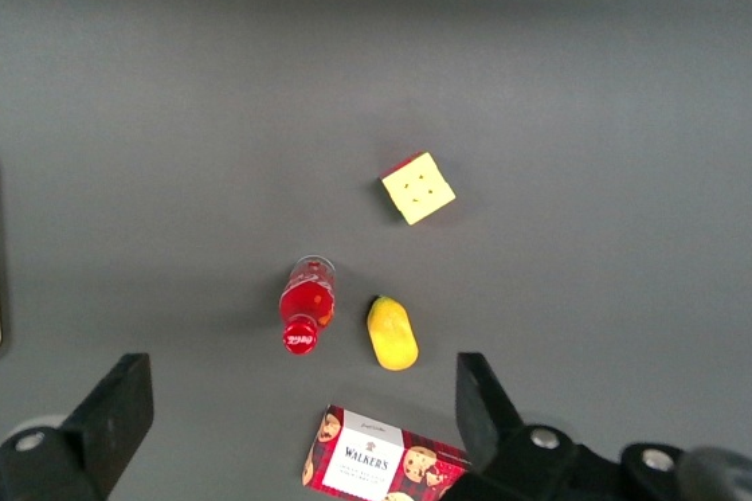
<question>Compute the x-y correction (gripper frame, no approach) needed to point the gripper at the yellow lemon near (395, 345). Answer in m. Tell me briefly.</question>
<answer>Shift 0.077 metres to the right and 0.174 metres down.</answer>
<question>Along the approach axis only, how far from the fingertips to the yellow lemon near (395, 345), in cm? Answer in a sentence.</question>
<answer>Ignoring sideways offset, the yellow lemon near (395, 345) is ahead of the fingertips along the gripper's pointing direction by 39.0 centimetres.</answer>
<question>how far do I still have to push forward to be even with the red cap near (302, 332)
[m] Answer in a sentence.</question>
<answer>The axial distance from the jaws to the red cap near (302, 332) is 0.256 metres.</answer>
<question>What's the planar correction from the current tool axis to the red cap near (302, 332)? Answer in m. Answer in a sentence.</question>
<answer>It's 0.015 metres to the left and 0.101 metres down in the gripper's frame.</answer>
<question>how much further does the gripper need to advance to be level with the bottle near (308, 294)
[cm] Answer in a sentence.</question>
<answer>Only counting the approach direction, the bottle near (308, 294) is forward of the fingertip plane by 31.1 centimetres.</answer>
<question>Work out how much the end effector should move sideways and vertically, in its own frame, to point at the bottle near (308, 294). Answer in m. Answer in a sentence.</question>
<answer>The gripper should go 0.013 metres to the left and 0.088 metres down.</answer>
